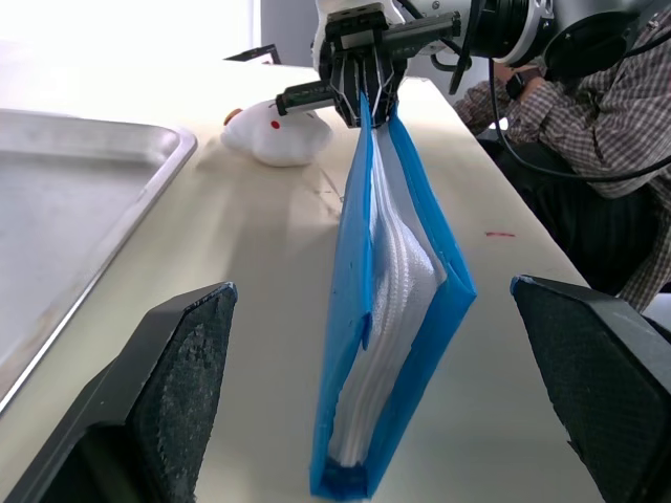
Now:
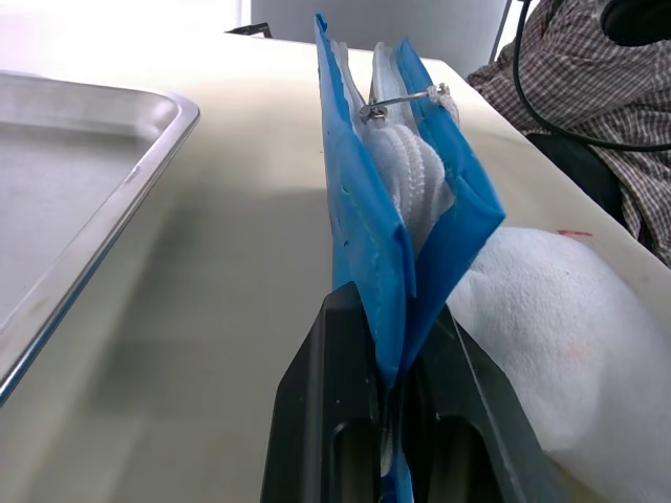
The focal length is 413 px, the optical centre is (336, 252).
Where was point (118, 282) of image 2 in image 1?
[130, 273]
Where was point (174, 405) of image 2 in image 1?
hidden
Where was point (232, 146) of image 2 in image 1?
[223, 168]
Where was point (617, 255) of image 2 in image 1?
[531, 251]
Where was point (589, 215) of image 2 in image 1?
[519, 219]
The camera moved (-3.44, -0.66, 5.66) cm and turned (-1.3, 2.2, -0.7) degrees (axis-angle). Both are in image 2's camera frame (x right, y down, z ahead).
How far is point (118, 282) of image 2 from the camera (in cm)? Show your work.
Same point in image 1: (130, 273)
Lens distortion: small
Without the rotation = (130, 273) rotated by (1.3, -2.2, 0.7) degrees = (110, 261)
Disparity in y = 261 - 282 = -21 px
Pixels from centre = 261 - 252 = 9 px
Depth = (focal length * move down - pixels from centre * move ahead) / disparity = (413 * (-0.66) - 9 * 5.66) / (-21) = (-272.58 - 50.94) / (-21) = -323.52 / (-21) = 15.4 cm
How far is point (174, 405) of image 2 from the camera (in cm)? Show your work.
Same point in image 1: hidden, so can't triangulate
Estimated depth ~ 11.7 cm
